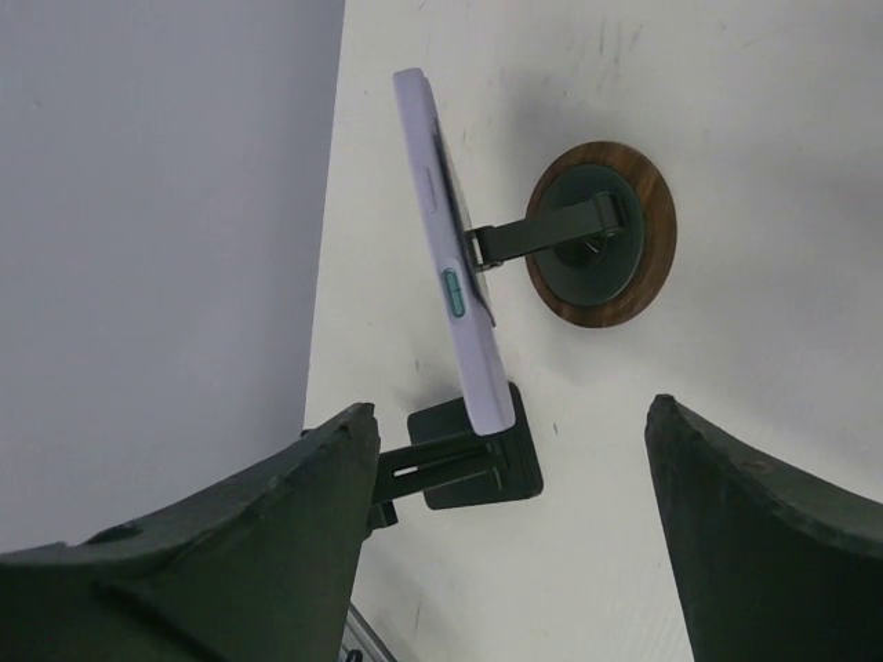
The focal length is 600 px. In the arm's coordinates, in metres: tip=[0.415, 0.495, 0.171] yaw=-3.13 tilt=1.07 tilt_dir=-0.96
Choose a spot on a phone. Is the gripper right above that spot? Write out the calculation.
Phone: at (435, 182)
Spot straight below the gripper: (760, 361)
Gap right in the image ≈ -0.069 m
Gap up in the image ≈ 0.068 m
Image right, in the arm's axes = (cos(yaw), sin(yaw)) = (cos(-3.13), sin(-3.13)) = (-1.000, -0.012)
Image up, in the arm's axes = (-sin(yaw), cos(yaw)) = (0.012, -1.000)
Move = gap right * image right + gap up * image up = -0.069 * (-1.000, -0.012) + 0.068 * (0.012, -1.000) = (0.070, -0.067) m
New position = tip + move = (0.415, 0.495) + (0.070, -0.067) = (0.485, 0.428) m
Distance to move = sqrt(0.070^2 + (-0.067)^2) = 0.097 m
Lined up (within 0.02 m)? 0.097 >= 0.02, so no
